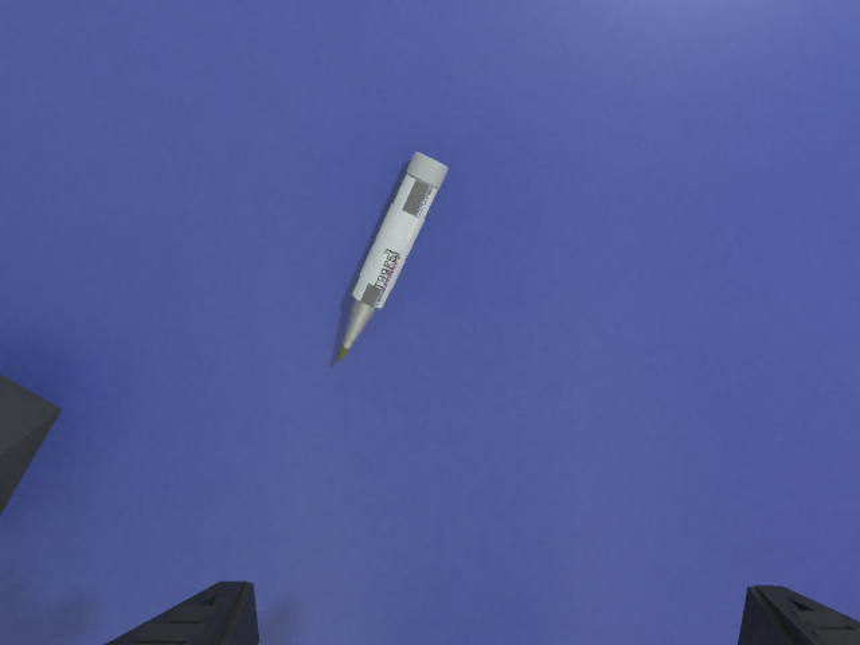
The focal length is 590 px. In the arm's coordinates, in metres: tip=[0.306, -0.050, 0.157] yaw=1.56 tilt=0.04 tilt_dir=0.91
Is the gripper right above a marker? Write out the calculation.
Marker: at (393, 243)
Where the gripper would land: (450, 306)
Error right in the image ≈ -0.027 m
Error up in the image ≈ 0.035 m
Image right, in the arm's axes = (cos(yaw), sin(yaw)) = (cos(1.56), sin(1.56)) = (0.011, 1.000)
Image up, in the arm's axes = (-sin(yaw), cos(yaw)) = (-1.000, 0.011)
Move = error right × image right + error up × image up = -0.027 × (0.011, 1.000) + 0.035 × (-1.000, 0.011) = (-0.035, -0.027) m
Goal = tip + move = (0.306, -0.050) + (-0.035, -0.027) = (0.271, -0.077) m
Length of the move = √((-0.035)² + (-0.027)²) = 0.044 m
Lined up (within 0.02 m)? 0.044 ≥ 0.02, so no
